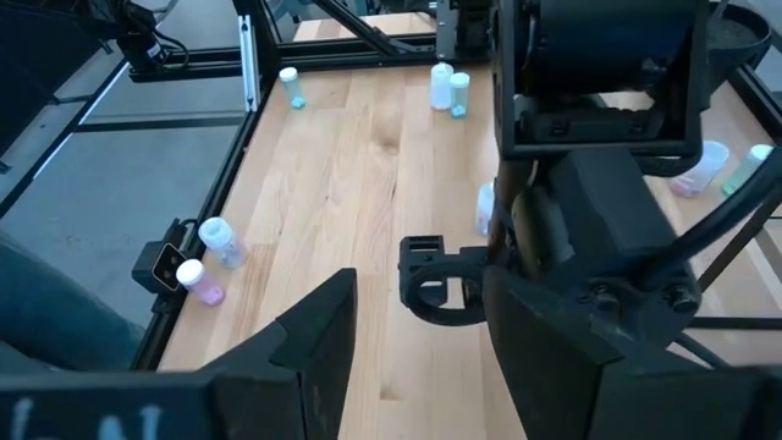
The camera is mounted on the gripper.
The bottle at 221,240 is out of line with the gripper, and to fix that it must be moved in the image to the right.
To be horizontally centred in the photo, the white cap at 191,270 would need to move right.
